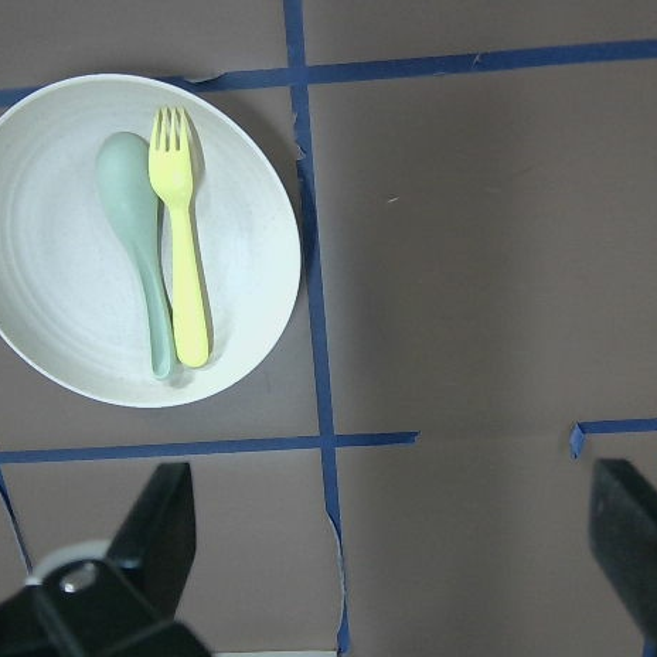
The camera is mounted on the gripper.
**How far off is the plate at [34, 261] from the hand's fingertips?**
32.6 cm

